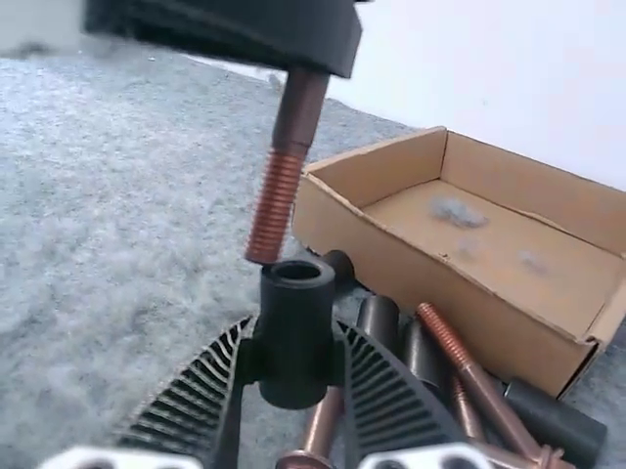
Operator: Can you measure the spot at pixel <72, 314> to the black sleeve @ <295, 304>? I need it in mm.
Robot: roughly 139mm
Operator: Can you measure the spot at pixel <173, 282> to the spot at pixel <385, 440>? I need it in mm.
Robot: roughly 157mm
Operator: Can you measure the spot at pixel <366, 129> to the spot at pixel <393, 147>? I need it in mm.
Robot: roughly 127mm
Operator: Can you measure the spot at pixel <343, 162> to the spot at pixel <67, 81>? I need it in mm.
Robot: roughly 331mm
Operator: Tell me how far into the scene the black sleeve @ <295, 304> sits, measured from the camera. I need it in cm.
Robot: Approximately 10.1cm.
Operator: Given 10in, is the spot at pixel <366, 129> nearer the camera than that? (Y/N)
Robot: N
